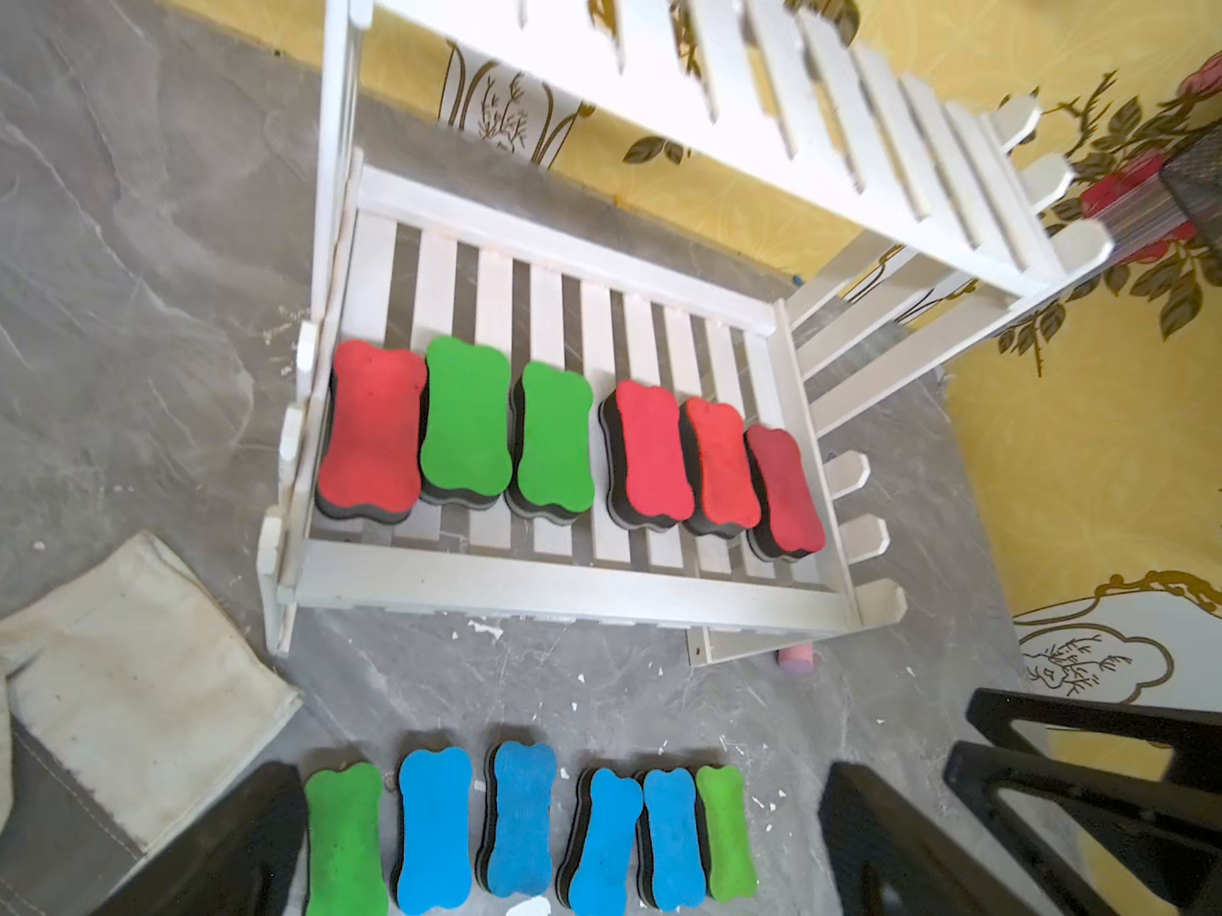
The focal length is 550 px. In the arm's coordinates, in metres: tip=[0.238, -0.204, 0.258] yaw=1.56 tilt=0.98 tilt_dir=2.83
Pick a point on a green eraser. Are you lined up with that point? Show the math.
Green eraser: pixel (349, 900)
Spot straight below the gripper: (371, 777)
Offset right in the image ≈ -0.003 m
Offset up in the image ≈ -0.050 m
Image right, in the arm's axes = (cos(yaw), sin(yaw)) = (cos(1.56), sin(1.56)) = (0.011, 1.000)
Image up, in the arm's axes = (-sin(yaw), cos(yaw)) = (-1.000, 0.011)
Move = offset right * image right + offset up * image up = -0.003 * (0.011, 1.000) + (-0.050) * (-1.000, 0.011) = (0.050, -0.004) m
Goal = tip + move = (0.238, -0.204) + (0.050, -0.004) = (0.288, -0.208) m
Length of the move = sqrt(0.050^2 + (-0.004)^2) = 0.050 m
Lined up (within 0.02 m)? 0.050 >= 0.02, so no
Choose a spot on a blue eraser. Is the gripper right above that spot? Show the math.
Blue eraser: pixel (437, 773)
Spot straight below the gripper: (371, 777)
Offset right in the image ≈ 0.036 m
Offset up in the image ≈ 0.001 m
Image right, in the arm's axes = (cos(yaw), sin(yaw)) = (cos(1.56), sin(1.56)) = (0.011, 1.000)
Image up, in the arm's axes = (-sin(yaw), cos(yaw)) = (-1.000, 0.011)
Move = offset right * image right + offset up * image up = 0.036 * (0.011, 1.000) + 0.001 * (-1.000, 0.011) = (-0.001, 0.036) m
Goal = tip + move = (0.238, -0.204) + (-0.001, 0.036) = (0.237, -0.168) m
Length of the move = sqrt((-0.001)^2 + 0.036^2) = 0.036 m
Lined up (within 0.02 m)? 0.036 >= 0.02, so no
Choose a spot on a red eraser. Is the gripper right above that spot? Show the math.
Red eraser: pixel (371, 480)
Spot straight below the gripper: (371, 777)
Offset right in the image ≈ -0.030 m
Offset up in the image ≈ 0.096 m
Image right, in the arm's axes = (cos(yaw), sin(yaw)) = (cos(1.56), sin(1.56)) = (0.011, 1.000)
Image up, in the arm's axes = (-sin(yaw), cos(yaw)) = (-1.000, 0.011)
Move = offset right * image right + offset up * image up = -0.030 * (0.011, 1.000) + 0.096 * (-1.000, 0.011) = (-0.096, -0.029) m
Goal = tip + move = (0.238, -0.204) + (-0.096, -0.029) = (0.142, -0.233) m
Length of the move = sqrt((-0.096)^2 + (-0.029)^2) = 0.100 m
Lined up (within 0.02 m)? 0.100 >= 0.02, so no
